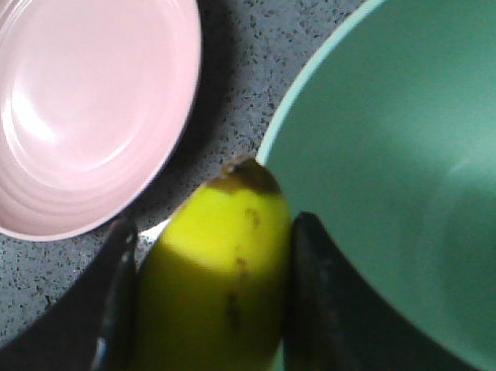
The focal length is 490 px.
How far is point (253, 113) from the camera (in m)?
0.26
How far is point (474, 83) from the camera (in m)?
0.18
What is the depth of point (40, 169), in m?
0.31
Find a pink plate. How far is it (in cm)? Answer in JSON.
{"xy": [70, 75], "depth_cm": 31.2}
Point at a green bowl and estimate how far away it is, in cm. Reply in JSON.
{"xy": [389, 141], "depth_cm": 18.4}
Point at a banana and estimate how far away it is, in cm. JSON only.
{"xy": [214, 275], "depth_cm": 8.7}
